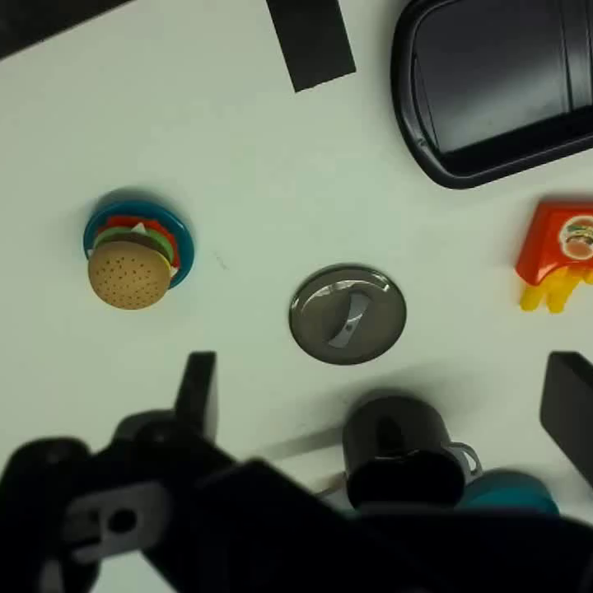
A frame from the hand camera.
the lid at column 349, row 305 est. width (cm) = 11.2
